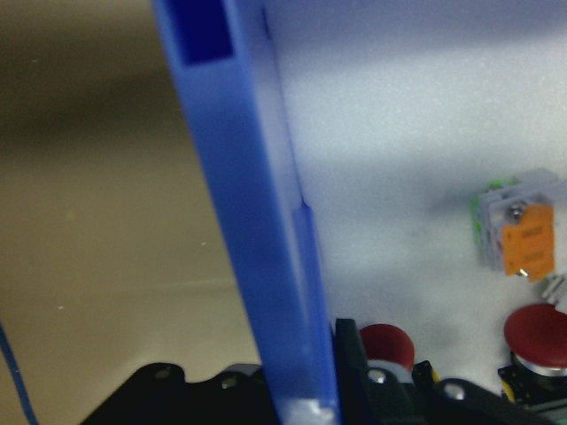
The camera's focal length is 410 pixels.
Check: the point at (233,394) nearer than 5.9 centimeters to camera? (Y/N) N
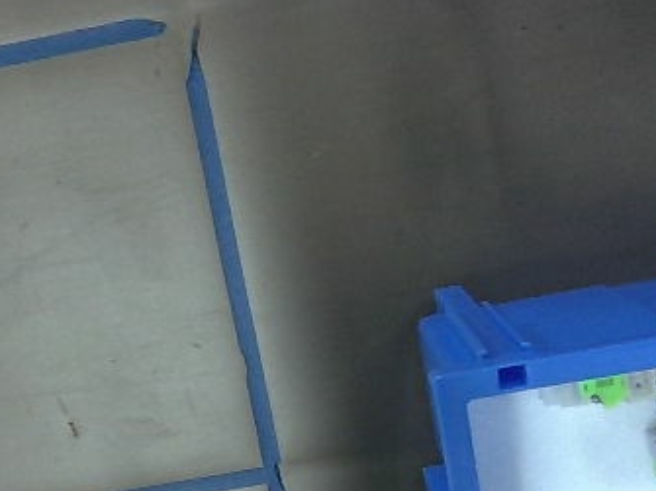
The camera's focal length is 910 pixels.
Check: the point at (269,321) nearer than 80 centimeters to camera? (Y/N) Y
